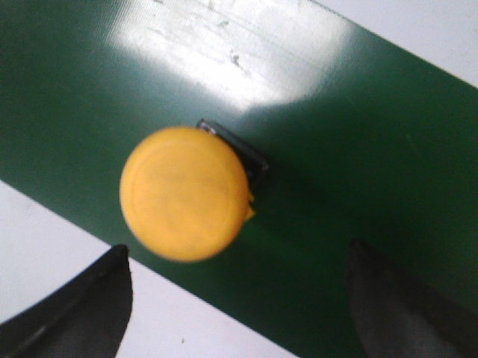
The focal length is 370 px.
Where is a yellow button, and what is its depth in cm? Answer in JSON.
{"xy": [184, 190], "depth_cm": 10.4}
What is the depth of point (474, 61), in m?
0.220
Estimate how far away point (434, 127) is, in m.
0.164
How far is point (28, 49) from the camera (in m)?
0.182
